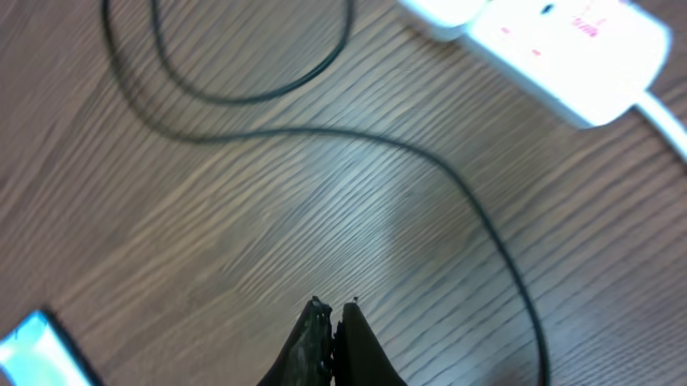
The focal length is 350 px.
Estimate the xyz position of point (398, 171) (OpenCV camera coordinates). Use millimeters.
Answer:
(42, -15, 251)

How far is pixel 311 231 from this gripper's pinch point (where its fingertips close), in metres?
0.172

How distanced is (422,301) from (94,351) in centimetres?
29.2

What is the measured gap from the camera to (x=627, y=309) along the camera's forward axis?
0.748 feet

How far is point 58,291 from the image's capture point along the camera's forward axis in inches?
12.31

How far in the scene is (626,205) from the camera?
224 mm

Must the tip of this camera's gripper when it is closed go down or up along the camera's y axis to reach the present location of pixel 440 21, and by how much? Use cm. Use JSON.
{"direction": "up", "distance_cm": 13.1}

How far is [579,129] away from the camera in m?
0.226

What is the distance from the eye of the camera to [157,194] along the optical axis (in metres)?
0.288

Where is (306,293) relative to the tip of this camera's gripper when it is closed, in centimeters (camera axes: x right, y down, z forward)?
(-2.6, 4.4, 17.5)

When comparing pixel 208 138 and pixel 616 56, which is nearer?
pixel 616 56

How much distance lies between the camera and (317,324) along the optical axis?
7.7cm

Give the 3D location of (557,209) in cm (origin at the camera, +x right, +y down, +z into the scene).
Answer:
(14.6, 1.2, 23.2)

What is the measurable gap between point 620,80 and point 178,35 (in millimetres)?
307

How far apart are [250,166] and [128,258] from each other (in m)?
0.139

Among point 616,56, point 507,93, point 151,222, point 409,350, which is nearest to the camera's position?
point 616,56

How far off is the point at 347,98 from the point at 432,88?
0.198 ft

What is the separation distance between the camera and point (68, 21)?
29.5cm

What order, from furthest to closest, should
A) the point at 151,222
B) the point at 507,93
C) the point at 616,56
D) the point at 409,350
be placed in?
the point at 151,222
the point at 409,350
the point at 507,93
the point at 616,56

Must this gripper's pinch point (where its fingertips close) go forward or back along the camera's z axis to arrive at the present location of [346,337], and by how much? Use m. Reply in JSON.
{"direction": "back", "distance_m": 0.023}

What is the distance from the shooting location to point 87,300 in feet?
1.009

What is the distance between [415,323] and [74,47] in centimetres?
36.1

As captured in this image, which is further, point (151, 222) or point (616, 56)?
point (151, 222)

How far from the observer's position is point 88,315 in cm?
30.8

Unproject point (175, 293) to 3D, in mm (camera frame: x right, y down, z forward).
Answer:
(-138, 86, 291)

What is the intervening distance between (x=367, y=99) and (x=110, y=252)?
255 mm

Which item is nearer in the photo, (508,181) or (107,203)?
(508,181)
